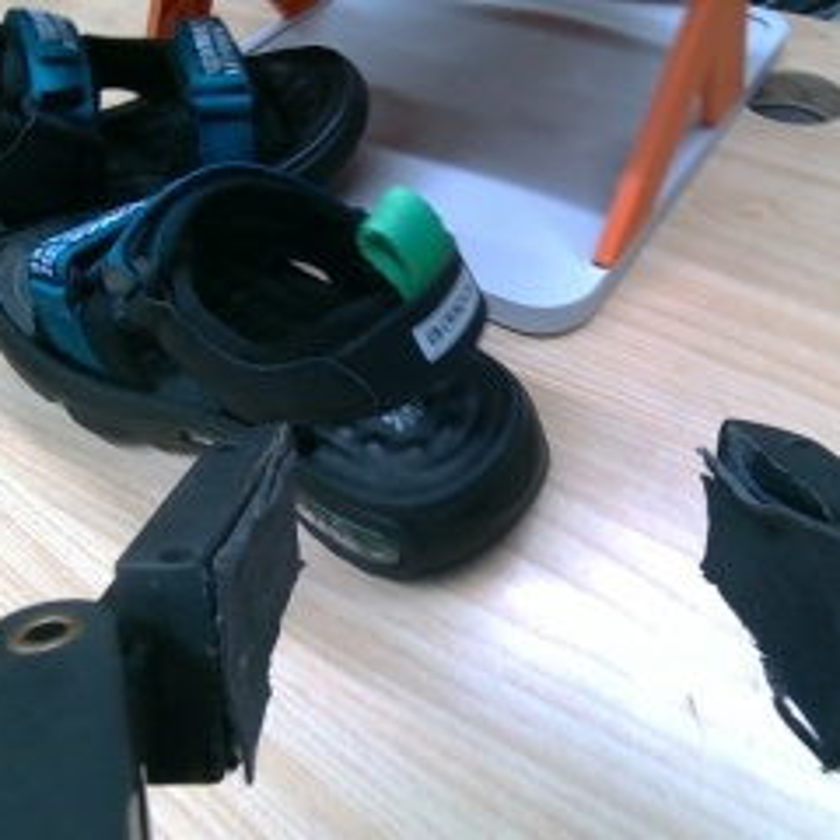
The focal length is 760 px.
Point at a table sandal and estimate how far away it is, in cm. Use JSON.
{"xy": [159, 285], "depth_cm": 18.1}
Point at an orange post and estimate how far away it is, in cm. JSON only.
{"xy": [705, 43], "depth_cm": 25.5}
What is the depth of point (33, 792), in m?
0.050
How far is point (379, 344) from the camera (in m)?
0.163
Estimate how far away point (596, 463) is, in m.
0.233
